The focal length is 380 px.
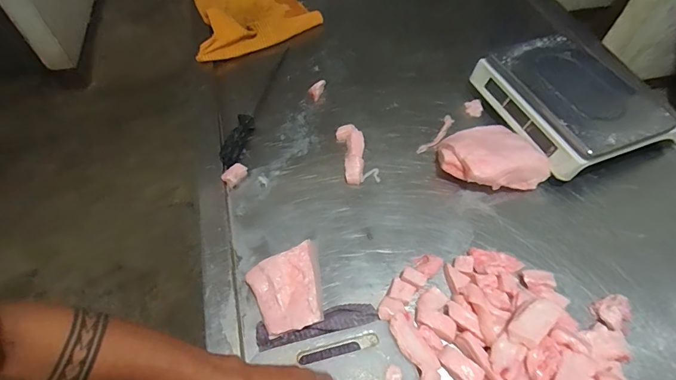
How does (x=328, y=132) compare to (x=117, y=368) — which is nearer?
(x=117, y=368)

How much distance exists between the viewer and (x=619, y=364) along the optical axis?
0.555 meters

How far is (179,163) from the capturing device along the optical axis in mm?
1752

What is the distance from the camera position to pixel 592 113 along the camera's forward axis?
720 millimetres

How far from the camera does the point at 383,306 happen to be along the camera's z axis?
0.606 m

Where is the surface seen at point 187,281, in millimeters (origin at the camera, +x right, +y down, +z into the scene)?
(-586, 356, 1463)

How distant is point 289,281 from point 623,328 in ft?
1.730

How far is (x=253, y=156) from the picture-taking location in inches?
30.95

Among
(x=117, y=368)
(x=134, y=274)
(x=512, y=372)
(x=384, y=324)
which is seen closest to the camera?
(x=117, y=368)

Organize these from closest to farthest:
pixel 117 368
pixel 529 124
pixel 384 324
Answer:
pixel 117 368, pixel 384 324, pixel 529 124

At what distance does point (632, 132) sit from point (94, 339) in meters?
0.887

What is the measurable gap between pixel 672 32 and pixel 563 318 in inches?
77.00

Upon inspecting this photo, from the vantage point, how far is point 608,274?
64.8 cm

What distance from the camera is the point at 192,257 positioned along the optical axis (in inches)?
59.50

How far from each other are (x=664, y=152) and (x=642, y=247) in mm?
295

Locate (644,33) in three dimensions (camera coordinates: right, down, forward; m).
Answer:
(1.399, -0.713, 1.718)

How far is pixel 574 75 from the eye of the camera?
776mm

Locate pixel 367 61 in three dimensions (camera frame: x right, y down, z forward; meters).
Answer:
(0.075, -0.327, 0.961)

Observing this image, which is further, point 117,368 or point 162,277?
point 162,277

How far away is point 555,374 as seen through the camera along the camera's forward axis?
0.513 metres

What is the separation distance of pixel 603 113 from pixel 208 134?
1.582 metres

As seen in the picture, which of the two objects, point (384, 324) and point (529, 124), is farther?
point (529, 124)

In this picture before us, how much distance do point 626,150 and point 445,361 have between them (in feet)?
1.742
